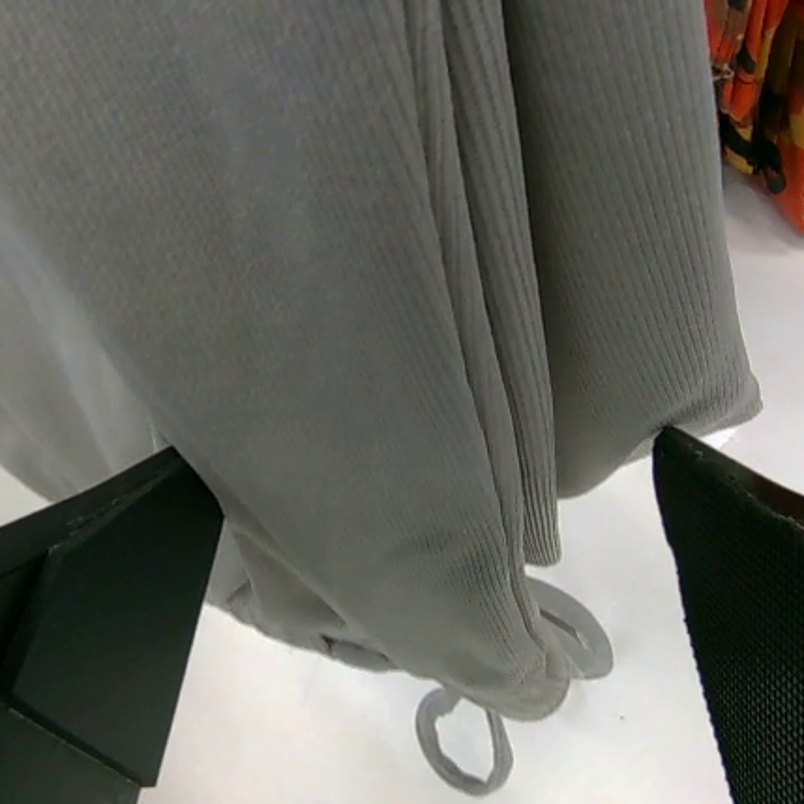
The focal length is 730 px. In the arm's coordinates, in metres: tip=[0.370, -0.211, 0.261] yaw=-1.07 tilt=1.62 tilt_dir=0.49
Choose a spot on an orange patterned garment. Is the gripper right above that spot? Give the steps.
Orange patterned garment: pixel (795, 55)
Spot straight below the gripper: (434, 449)
Error right in the image ≈ 0.166 m
Error up in the image ≈ 0.290 m
Image right, in the arm's axes = (cos(yaw), sin(yaw)) = (cos(-1.07), sin(-1.07)) = (0.480, -0.877)
Image up, in the arm's axes = (-sin(yaw), cos(yaw)) = (0.877, 0.480)
Move = error right · image right + error up · image up = 0.166 · (0.480, -0.877) + 0.290 · (0.877, 0.480) = (0.334, -0.006) m
Goal = tip + move = (0.370, -0.211) + (0.334, -0.006) = (0.704, -0.217) m
Length of the move = √(0.334² + (-0.006)²) = 0.334 m
Lined up (within 0.02 m)? 0.334 ≥ 0.02, so no
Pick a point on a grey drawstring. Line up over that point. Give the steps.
Grey drawstring: pixel (467, 748)
Spot straight below the gripper: (434, 449)
Error right in the image ≈ -0.056 m (measured parallel to the ground, though from here the point appears right of the landing spot)
Error up in the image ≈ 0.007 m (measured parallel to the ground, though from here the point appears below the landing spot)
Image right, in the arm's axes = (cos(yaw), sin(yaw)) = (cos(-1.07), sin(-1.07)) = (0.480, -0.877)
Image up, in the arm's axes = (-sin(yaw), cos(yaw)) = (0.877, 0.480)
Move = error right · image right + error up · image up = -0.056 · (0.480, -0.877) + 0.007 · (0.877, 0.480) = (-0.021, 0.052) m
Goal = tip + move = (0.370, -0.211) + (-0.021, 0.052) = (0.349, -0.159) m
Length of the move = √((-0.021)² + 0.052²) = 0.056 m
Lined up already (within 0.02 m)? 0.056 ≥ 0.02, so no
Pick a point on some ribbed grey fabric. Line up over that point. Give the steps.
Ribbed grey fabric: pixel (383, 280)
Spot straight below the gripper: (434, 449)
Error right in the image ≈ 0.011 m (measured parallel to the ground, though from here the point appears left of the landing spot)
Error up in the image ≈ -0.013 m (measured parallel to the ground, though from here the point appears above the landing spot)
Image right, in the arm's axes = (cos(yaw), sin(yaw)) = (cos(-1.07), sin(-1.07)) = (0.480, -0.877)
Image up, in the arm's axes = (-sin(yaw), cos(yaw)) = (0.877, 0.480)
Move = error right · image right + error up · image up = 0.011 · (0.480, -0.877) + (-0.013) · (0.877, 0.480) = (-0.006, -0.016) m
Goal = tip + move = (0.370, -0.211) + (-0.006, -0.016) = (0.364, -0.227) m
Length of the move = √((-0.006)² + (-0.016)²) = 0.017 m
Lined up already (within 0.02 m)? 0.017 < 0.02, so yes
